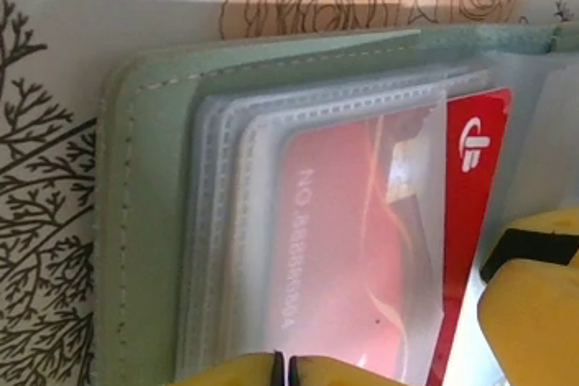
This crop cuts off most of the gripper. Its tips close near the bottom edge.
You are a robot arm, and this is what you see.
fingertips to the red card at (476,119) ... 2.1 in
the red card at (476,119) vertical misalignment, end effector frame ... up 1.1 in
